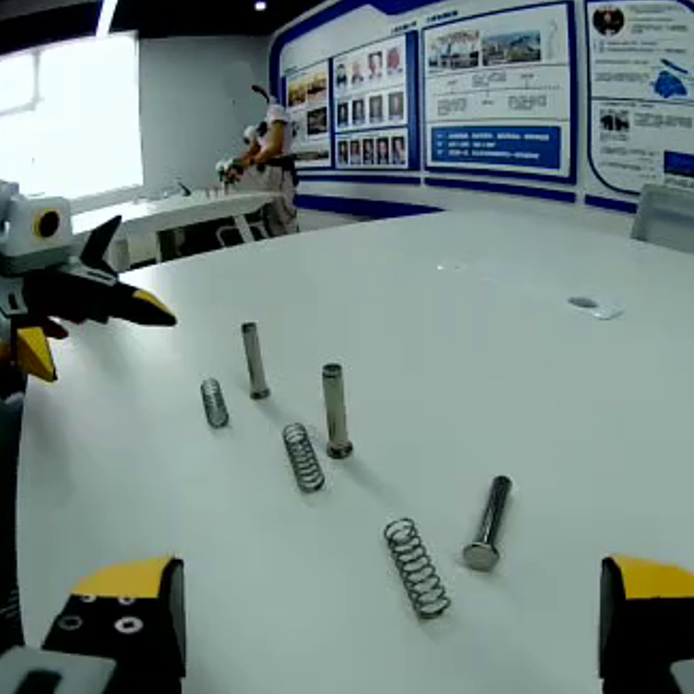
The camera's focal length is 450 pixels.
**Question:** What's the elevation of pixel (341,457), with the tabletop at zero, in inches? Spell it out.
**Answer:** zero inches

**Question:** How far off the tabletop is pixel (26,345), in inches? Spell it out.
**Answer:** three inches

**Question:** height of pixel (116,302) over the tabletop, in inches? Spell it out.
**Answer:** three inches

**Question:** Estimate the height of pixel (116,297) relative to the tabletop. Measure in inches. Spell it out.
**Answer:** three inches

